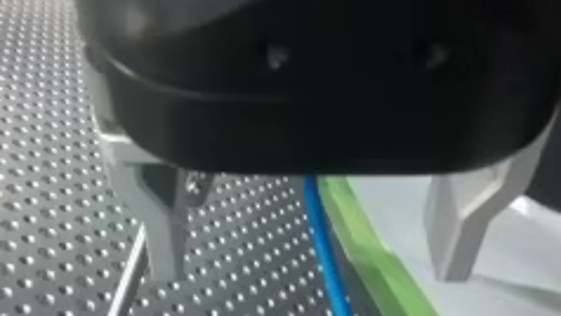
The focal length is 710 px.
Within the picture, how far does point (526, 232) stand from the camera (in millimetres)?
755

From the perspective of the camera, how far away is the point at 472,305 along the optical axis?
52.4 centimetres

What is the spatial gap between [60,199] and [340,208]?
0.243 m

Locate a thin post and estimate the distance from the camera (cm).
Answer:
(114,312), 28.2 cm

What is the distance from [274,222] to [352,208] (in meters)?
0.104

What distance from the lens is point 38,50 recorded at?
638 mm

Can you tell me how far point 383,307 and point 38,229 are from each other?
0.224 m

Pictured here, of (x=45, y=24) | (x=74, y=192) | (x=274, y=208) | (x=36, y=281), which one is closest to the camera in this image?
(x=36, y=281)

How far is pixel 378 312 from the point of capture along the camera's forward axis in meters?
0.459

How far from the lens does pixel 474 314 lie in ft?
1.684

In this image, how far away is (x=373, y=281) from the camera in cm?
49.5

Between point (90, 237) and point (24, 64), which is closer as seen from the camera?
point (90, 237)

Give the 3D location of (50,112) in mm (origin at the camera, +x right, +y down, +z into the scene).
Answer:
(-171, -34, 535)

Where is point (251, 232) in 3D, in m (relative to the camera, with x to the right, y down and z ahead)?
(-0.020, 0.051, 0.490)

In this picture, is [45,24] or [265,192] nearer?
[265,192]

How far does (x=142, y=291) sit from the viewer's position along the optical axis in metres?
0.380

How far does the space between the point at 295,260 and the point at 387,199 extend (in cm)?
20.2

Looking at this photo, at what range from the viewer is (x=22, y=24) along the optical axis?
26.76 inches
